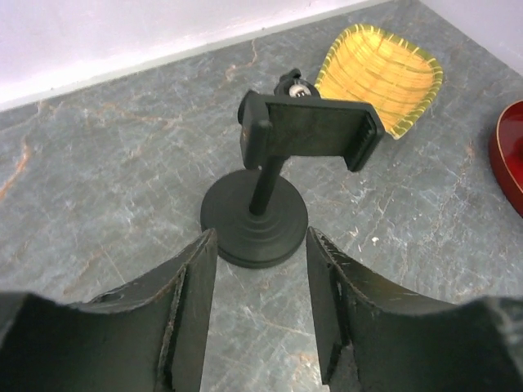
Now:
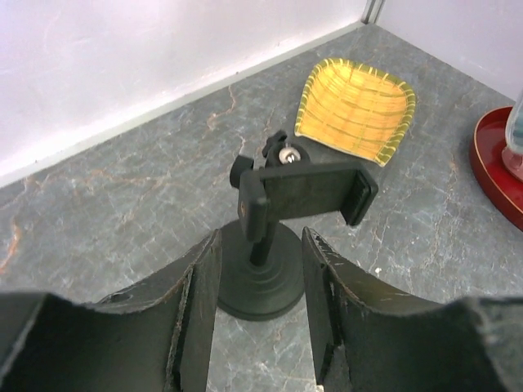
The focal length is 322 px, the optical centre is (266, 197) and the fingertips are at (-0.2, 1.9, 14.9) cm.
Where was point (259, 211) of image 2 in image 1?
[260, 134]
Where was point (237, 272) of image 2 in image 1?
[234, 218]
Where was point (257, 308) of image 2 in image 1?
[249, 255]
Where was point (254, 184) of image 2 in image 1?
[258, 106]
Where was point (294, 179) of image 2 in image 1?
[300, 109]
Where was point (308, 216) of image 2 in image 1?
[310, 156]
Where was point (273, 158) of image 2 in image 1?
[283, 93]
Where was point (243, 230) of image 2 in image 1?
[243, 155]
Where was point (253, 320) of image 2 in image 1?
[244, 266]
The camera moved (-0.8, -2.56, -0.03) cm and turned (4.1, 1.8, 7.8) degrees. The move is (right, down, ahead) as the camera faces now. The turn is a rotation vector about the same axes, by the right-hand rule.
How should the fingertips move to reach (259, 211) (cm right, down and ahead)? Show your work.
In image 1: (260, 134)
Lens distortion: small
Corrected for the turn = (260, 134) rotated by (-4.1, -1.8, -7.8) degrees = (243, 160)
Disparity in y = 160 - 211 = -51 px
Pixels from centre = 160 - 197 = -37 px
Depth = (focal length * move down - pixels from centre * move ahead) / disparity = (322 * (-2.56) - (-37) * (-0.03)) / (-51) = (-824.32 - 1.11) / (-51) = -825.43 / (-51) = 16.2 cm
Right of the camera = (x - centre x) * depth / focal length = (259 - 266) * 16.2 / 322 = -0.4 cm
Down from the camera = (y - centre y) * depth / focal length = (211 - 197) * 16.2 / 322 = 0.7 cm
From the fingertips = (right, down, depth) - fingertips = (-0.4, 0.7, 16.2) - (-0.2, 1.9, 14.9) = (-0.2, -1.2, 1.3) cm
Would closing now pinch that exact spot? no
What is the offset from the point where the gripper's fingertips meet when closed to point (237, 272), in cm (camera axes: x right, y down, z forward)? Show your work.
In image 1: (234, 218)
Lens distortion: small
Corrected for the turn = (234, 218) rotated by (-4.1, -1.8, -7.8) degrees = (228, 246)
Disparity in y = 246 - 272 = -26 px
Pixels from centre = 246 - 197 = 49 px
Depth = (focal length * move down - pixels from centre * move ahead) / disparity = (322 * (-2.56) - 49 * (-0.03)) / (-26) = (-824.32 - (-1.47)) / (-26) = -822.85 / (-26) = 31.6 cm
Right of the camera = (x - centre x) * depth / focal length = (237 - 266) * 31.6 / 322 = -2.8 cm
Down from the camera = (y - centre y) * depth / focal length = (272 - 197) * 31.6 / 322 = 7.4 cm
From the fingertips = (right, down, depth) - fingertips = (-2.8, 7.4, 31.6) - (-0.2, 1.9, 14.9) = (-2.6, 5.5, 16.7) cm
Would closing now pinch that exact spot? no
